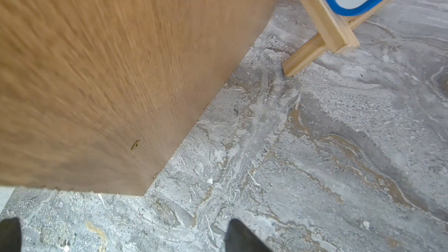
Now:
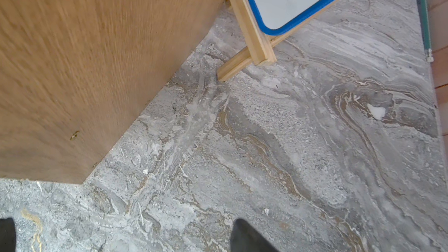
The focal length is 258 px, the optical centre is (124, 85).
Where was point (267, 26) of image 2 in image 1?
[343, 7]
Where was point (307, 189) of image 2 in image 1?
[420, 197]
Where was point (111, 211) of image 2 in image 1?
[176, 224]
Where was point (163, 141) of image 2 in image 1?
[226, 147]
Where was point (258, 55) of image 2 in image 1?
[335, 41]
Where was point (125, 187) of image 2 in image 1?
[189, 198]
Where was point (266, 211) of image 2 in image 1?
[366, 224]
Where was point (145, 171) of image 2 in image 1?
[210, 181]
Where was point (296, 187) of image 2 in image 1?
[404, 194]
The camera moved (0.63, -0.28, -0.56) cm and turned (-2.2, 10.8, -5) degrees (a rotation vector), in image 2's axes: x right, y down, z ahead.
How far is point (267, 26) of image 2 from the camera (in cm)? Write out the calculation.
In image 1: (343, 7)
Lens distortion: small, but non-square pixels can throw off triangulation
Depth by eye ≈ 27.2 cm
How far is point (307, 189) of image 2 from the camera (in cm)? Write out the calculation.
In image 1: (420, 197)
Lens distortion: small, but non-square pixels can throw off triangulation
Depth by eye ≈ 30.4 cm
